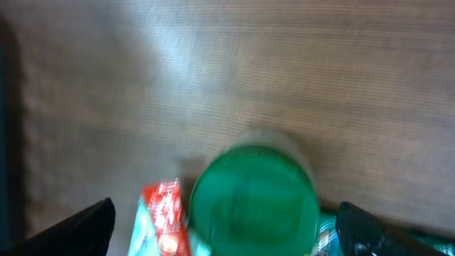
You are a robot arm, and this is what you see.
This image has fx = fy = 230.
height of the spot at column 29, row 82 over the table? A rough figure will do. Its height is 0 millimetres.
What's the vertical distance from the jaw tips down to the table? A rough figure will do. I'd estimate 106 millimetres.
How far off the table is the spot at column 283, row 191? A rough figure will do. Its height is 84 millimetres.
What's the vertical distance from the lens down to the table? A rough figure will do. It's 192 millimetres up.
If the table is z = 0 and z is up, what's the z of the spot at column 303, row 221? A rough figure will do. It's 84 millimetres up.
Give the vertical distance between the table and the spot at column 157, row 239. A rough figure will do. Its height is 33 millimetres.
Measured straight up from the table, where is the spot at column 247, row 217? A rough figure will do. Its height is 84 millimetres.
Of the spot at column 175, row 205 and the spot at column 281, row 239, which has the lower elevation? The spot at column 175, row 205 is lower.
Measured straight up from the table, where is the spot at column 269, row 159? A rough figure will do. It's 83 millimetres up.
